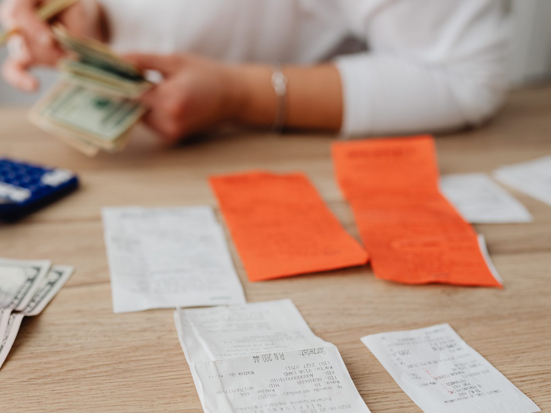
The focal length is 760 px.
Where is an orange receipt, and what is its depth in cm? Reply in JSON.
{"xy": [408, 213], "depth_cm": 47.7}
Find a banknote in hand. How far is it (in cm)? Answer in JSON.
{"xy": [91, 97], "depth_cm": 57.7}
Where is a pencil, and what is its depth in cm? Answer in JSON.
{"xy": [42, 14], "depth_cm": 58.4}
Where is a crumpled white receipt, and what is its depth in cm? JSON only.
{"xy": [277, 391], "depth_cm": 33.0}
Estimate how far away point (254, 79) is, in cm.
59.8
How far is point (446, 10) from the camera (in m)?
0.60
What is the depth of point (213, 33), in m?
0.67
